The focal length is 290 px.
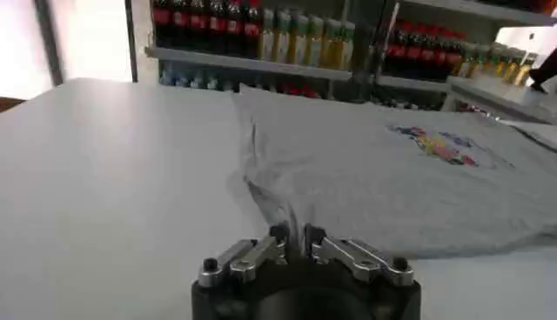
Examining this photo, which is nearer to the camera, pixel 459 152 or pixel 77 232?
pixel 77 232

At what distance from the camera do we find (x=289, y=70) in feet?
4.054

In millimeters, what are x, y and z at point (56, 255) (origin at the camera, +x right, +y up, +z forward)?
(-131, -54, 168)

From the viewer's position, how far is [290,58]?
1.259 meters

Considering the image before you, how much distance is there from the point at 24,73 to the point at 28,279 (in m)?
2.179

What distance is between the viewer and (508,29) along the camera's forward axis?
5.512ft

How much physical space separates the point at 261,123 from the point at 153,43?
1.010 meters

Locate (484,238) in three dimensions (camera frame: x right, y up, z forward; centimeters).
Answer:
(17.8, -6.5, 24.8)

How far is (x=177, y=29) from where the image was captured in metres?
1.139

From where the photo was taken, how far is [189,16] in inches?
44.34

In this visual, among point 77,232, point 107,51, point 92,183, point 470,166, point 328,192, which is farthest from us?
point 107,51

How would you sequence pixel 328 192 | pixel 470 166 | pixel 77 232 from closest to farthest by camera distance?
pixel 77 232 < pixel 328 192 < pixel 470 166

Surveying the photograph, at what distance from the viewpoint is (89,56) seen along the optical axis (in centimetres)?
168.7

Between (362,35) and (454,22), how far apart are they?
0.770 meters

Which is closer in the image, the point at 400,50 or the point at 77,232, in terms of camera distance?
the point at 77,232

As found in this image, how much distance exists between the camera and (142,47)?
1170 millimetres

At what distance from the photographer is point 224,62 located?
118.1cm

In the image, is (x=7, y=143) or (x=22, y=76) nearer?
(x=7, y=143)

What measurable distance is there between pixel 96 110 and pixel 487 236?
0.433m

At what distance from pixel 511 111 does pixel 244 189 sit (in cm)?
113.6

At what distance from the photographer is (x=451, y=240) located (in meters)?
0.239

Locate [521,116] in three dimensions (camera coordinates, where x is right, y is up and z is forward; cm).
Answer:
(81.3, 15.7, 95.5)

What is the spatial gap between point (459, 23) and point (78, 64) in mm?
2233
